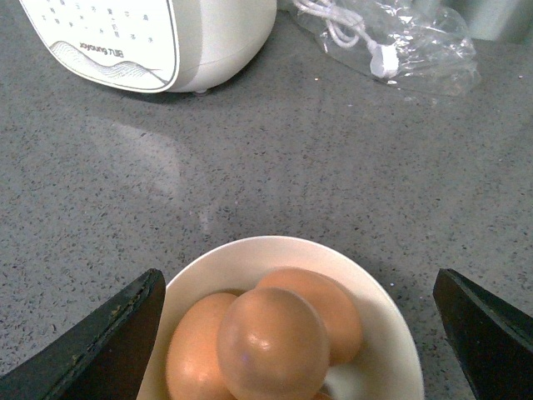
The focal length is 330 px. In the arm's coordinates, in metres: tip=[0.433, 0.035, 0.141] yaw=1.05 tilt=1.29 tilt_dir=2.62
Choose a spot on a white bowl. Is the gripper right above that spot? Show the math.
White bowl: pixel (386, 371)
Where the gripper would land: (290, 301)
Offset right in the picture ≈ 0.045 m
Offset up in the picture ≈ -0.006 m
Picture right, in the arm's axes = (cos(yaw), sin(yaw)) = (cos(1.05), sin(1.05)) = (0.498, 0.867)
Picture up, in the arm's axes = (-sin(yaw), cos(yaw)) = (-0.867, 0.498)
Move = offset right * picture right + offset up * picture up = 0.045 * (0.498, 0.867) + (-0.006) * (-0.867, 0.498) = (0.028, 0.036) m
Goal = tip + move = (0.433, 0.035) + (0.028, 0.036) = (0.461, 0.071) m
Distance to move = sqrt(0.028^2 + 0.036^2) = 0.046 m
Lined up (within 0.02 m)? 0.046 >= 0.02, so no
